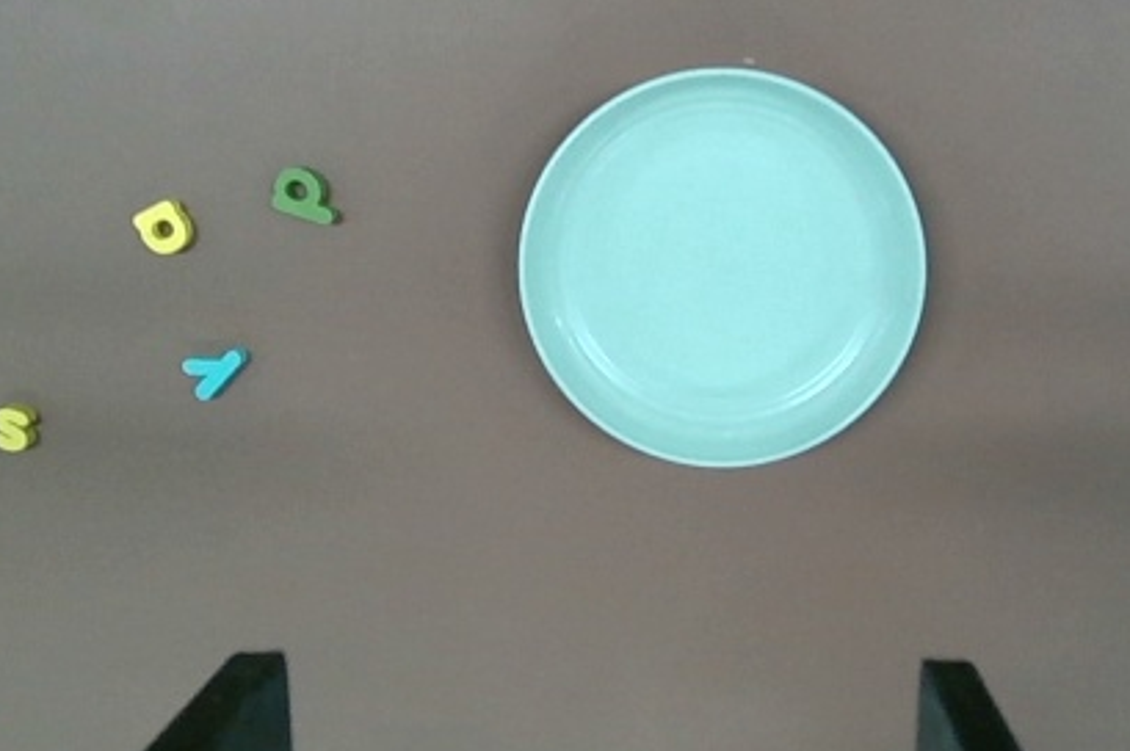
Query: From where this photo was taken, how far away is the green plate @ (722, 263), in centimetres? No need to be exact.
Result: 54 cm
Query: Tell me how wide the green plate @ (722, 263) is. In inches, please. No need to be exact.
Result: 8 in
